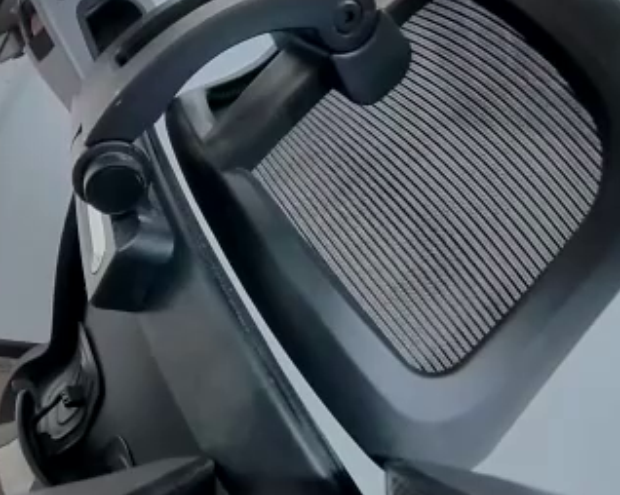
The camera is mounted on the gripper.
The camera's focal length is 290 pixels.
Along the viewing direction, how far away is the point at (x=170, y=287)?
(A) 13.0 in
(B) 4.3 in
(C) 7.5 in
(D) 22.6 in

(B)

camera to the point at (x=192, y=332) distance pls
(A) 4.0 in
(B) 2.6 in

(A)

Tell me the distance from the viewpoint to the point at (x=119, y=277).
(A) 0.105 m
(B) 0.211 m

(A)

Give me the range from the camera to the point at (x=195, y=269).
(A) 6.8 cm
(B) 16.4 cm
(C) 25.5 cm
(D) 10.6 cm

(D)

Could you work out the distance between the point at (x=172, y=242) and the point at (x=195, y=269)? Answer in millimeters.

16 mm.

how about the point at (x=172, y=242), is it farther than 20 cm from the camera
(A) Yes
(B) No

(B)

